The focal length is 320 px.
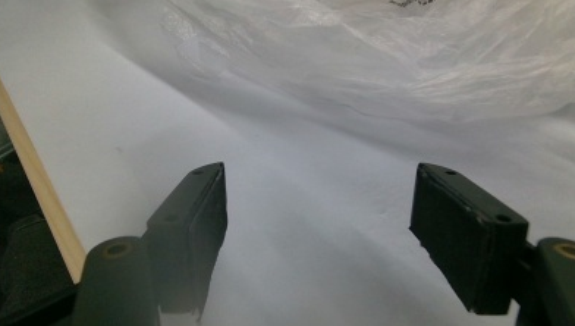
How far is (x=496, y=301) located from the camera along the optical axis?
0.07m

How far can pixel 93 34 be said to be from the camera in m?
0.26

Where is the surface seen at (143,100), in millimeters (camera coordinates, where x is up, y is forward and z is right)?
(39, 202, -91)

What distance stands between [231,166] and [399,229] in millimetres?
86

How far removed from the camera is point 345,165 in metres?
0.16

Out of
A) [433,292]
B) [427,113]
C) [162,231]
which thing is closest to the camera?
[162,231]

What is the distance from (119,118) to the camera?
19.4cm

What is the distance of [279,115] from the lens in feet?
0.59

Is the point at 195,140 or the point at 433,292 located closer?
the point at 433,292

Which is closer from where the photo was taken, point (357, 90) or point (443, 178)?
point (443, 178)

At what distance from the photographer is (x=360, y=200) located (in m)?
0.14

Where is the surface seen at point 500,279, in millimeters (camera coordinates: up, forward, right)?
(-25, 67, 46)

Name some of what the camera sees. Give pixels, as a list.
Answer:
- plastic bag (390, 55)

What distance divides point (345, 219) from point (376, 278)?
27mm

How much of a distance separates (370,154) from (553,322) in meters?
0.11

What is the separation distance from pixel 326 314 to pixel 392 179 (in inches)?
2.63

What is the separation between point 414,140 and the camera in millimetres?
160

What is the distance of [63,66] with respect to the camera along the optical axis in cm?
23.5
